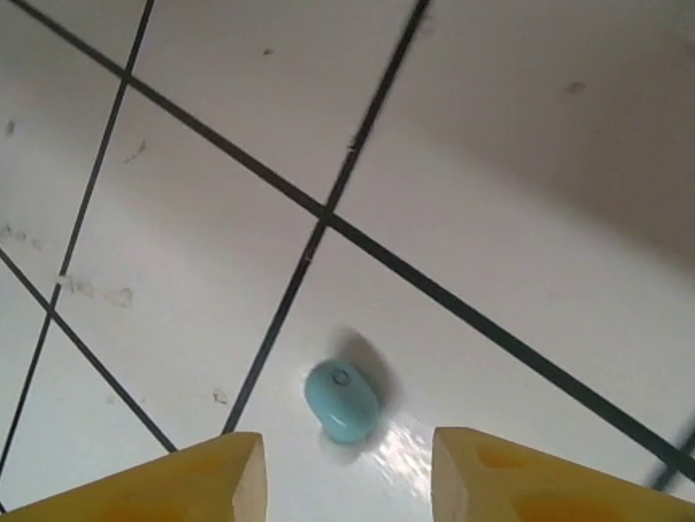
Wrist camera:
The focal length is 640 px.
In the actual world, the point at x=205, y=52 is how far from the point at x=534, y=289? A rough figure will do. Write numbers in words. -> twelve centimetres
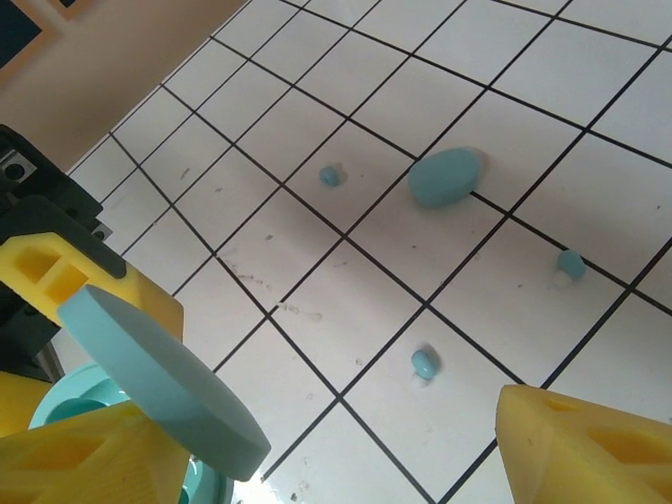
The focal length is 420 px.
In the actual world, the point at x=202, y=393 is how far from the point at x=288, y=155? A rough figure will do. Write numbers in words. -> forty centimetres
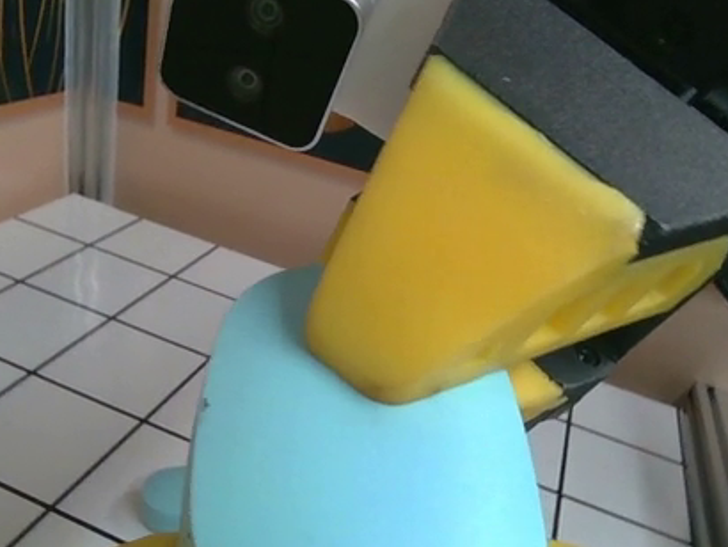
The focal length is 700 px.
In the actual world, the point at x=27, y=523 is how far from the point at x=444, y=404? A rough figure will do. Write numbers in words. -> forty centimetres
